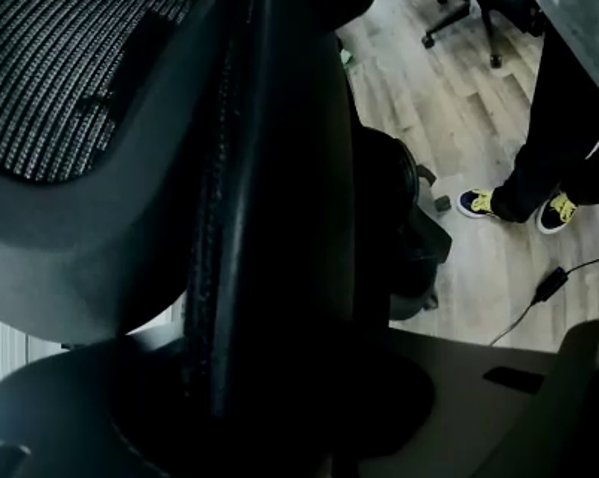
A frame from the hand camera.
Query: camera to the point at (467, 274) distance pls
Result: 0.785 m
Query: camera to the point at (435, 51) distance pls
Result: 0.862 m
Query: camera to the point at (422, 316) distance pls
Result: 0.866 m
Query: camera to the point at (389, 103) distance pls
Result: 1.023 m
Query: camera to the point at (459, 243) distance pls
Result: 0.814 m
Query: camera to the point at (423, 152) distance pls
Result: 0.918 m
